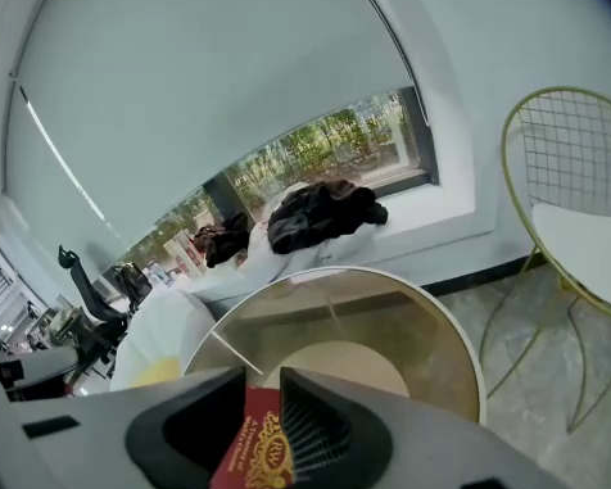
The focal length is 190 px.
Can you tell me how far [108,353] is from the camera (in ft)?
3.028

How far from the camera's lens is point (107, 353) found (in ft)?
2.912

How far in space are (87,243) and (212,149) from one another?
58.03 inches

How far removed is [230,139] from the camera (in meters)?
0.677

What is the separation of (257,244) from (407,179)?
0.707m

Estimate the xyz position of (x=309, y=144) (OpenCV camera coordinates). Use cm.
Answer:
(3.6, -53.9, 102.1)

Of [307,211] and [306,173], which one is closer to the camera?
[307,211]

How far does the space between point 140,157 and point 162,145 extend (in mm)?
154

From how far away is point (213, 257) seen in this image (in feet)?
2.560

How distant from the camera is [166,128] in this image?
63.7cm

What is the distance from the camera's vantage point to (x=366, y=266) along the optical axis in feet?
2.225

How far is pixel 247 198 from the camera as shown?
1045mm

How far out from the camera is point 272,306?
0.540 m

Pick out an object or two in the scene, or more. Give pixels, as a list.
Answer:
- book [266,457]

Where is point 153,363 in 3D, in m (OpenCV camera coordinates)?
(-0.850, 0.667, 0.754)

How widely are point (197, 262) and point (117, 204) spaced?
62.5 centimetres
